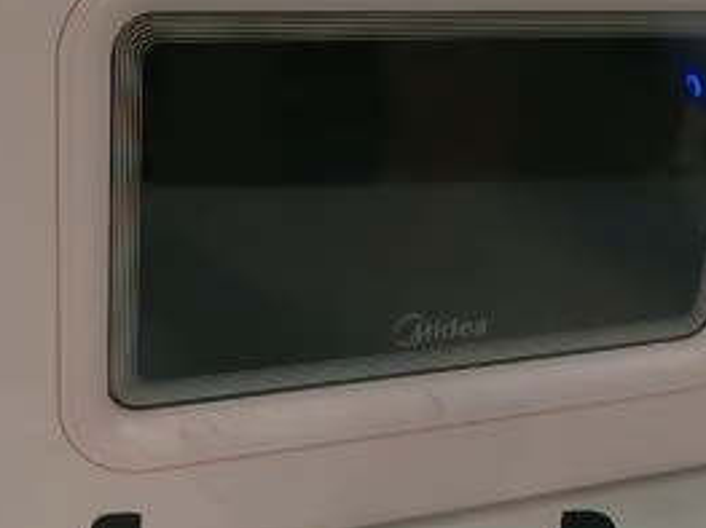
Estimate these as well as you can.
Query: what depth is point [36, 373] at
Reply in plain English.
Result: I'd say 0.304m.
Query: If I'm looking through this camera, how far away is point [640, 269]? Reply in plain English.
Result: Close to 0.388m.
Query: What is the true 3D distance from the cream microwave door at [430, 213] to point [229, 521]? Reply in plain English.
Result: About 0.121m apart.
Query: What is the true 3D distance from point [524, 293] to point [36, 373]? Reply in plain English.
Result: I get 0.166m.
Query: Does the cream microwave door at [430, 213] lie beyond 0.2m of the camera? True or false?
Result: true
Query: How far does point [318, 392] lie from the point of view of this shot? Reply in plain English.
Result: About 0.350m.
Query: What depth does the camera see point [524, 293] at? Reply in plain English.
Result: It's roughly 0.372m from the lens.
Query: Now find how far point [637, 293] is from point [318, 392]. Reply in plain English.
Result: Around 0.126m, point to point.
